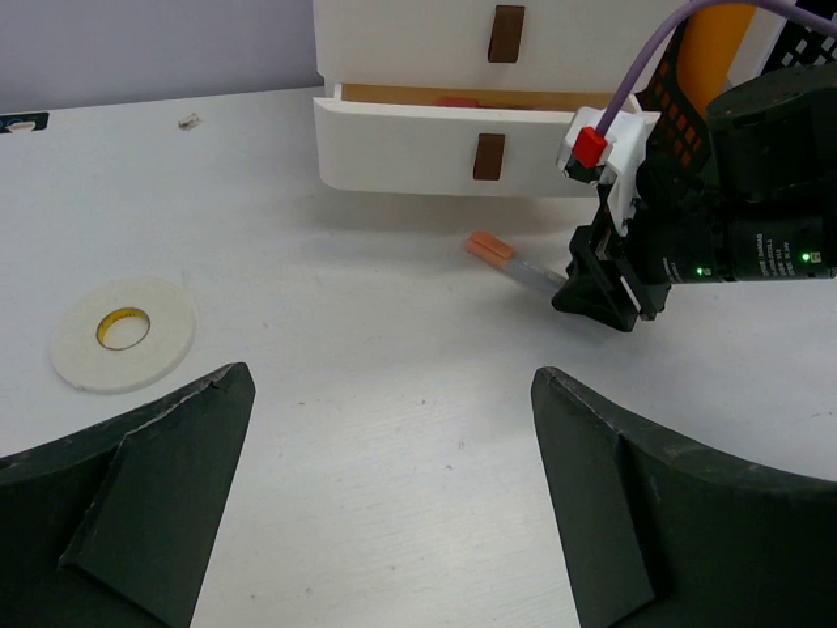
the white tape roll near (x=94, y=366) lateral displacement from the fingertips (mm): 241 to the left
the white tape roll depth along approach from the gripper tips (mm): 140
